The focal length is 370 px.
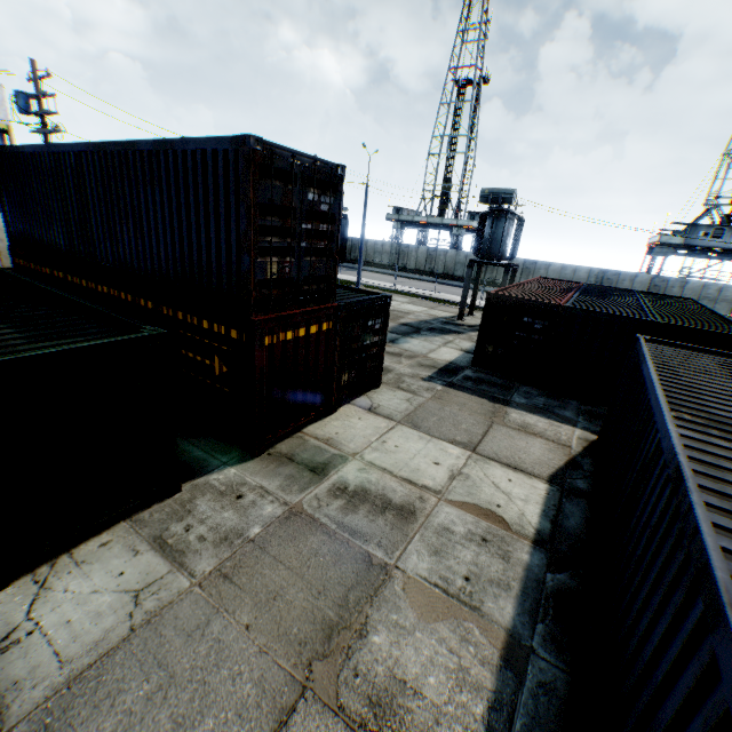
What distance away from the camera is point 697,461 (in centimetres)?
381

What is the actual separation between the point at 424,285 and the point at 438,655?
36049mm

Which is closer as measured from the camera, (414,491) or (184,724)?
(184,724)

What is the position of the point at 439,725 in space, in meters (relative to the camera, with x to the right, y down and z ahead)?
(0.78, 3.79, 3.85)

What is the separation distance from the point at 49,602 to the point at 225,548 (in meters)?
2.10

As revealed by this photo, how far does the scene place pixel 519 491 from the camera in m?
7.64

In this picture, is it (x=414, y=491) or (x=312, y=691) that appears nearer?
(x=312, y=691)

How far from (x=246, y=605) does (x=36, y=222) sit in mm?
13093

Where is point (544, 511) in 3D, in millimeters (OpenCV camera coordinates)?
(3485, 2839, 7125)

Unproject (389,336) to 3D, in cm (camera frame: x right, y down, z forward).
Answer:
(113, -141, 1766)

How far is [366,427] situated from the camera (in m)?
9.45

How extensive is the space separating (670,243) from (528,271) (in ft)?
40.5

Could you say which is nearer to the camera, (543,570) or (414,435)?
(543,570)

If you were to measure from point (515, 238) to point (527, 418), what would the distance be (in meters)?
13.4

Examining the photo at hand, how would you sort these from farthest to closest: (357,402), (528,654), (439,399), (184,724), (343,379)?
(439,399) > (357,402) > (343,379) > (528,654) > (184,724)

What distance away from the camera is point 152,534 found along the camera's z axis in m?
5.71

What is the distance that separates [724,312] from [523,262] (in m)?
16.9

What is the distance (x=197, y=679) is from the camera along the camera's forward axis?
4012mm

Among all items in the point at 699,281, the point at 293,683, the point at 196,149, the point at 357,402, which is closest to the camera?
the point at 293,683

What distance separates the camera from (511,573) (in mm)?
5715

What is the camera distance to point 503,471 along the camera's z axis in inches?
324

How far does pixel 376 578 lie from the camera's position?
5402 millimetres

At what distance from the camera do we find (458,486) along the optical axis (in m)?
7.57
